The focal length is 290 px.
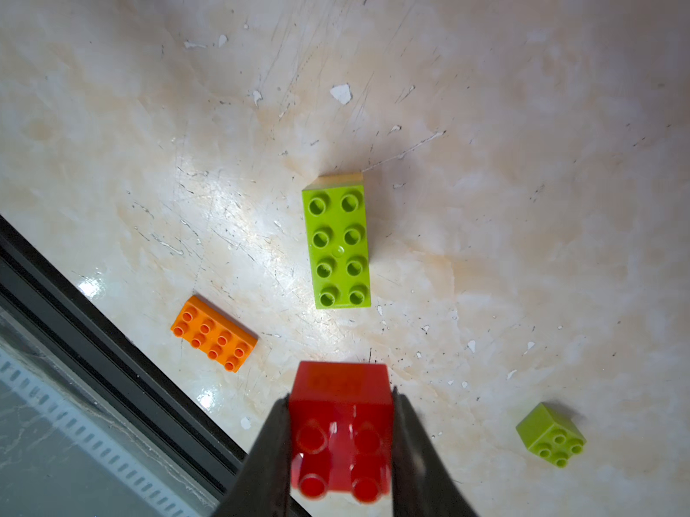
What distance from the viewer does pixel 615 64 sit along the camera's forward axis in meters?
0.169

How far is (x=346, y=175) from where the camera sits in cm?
19.5

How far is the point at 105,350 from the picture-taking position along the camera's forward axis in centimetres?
25.8

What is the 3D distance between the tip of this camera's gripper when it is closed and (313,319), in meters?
0.140

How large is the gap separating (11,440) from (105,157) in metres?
0.313

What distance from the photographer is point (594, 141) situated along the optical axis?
18.3cm

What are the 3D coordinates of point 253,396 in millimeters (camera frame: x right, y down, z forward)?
(-83, 116, 264)

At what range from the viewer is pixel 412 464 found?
0.069 m

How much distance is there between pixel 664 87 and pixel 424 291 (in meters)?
0.180

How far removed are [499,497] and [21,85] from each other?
19.66 inches

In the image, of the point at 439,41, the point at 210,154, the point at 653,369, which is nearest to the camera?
the point at 439,41

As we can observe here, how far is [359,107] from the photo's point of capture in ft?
0.601

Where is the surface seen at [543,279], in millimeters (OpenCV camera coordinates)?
(143, 14, 213)

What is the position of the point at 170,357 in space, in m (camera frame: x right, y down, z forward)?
(-0.155, 0.082, 0.255)

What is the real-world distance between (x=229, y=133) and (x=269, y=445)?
18.1cm

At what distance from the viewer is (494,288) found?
8.57 inches

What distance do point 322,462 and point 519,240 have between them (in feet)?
0.617

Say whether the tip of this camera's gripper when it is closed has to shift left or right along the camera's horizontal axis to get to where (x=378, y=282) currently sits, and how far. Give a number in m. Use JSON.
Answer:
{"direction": "right", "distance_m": 0.027}

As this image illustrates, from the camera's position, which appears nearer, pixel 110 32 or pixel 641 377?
pixel 110 32

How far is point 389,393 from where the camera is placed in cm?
8.9

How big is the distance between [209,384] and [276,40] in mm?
260

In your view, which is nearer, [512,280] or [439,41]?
[439,41]

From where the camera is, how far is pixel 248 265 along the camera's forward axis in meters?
0.222

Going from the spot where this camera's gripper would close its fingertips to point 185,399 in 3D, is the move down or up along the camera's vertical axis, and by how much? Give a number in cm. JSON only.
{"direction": "down", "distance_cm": 7.6}

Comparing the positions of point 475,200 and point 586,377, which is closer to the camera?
point 475,200

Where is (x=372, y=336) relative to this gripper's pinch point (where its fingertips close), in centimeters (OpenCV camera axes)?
(2.4, 1.0, 14.0)

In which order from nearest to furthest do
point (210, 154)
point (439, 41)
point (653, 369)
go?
point (439, 41) → point (210, 154) → point (653, 369)
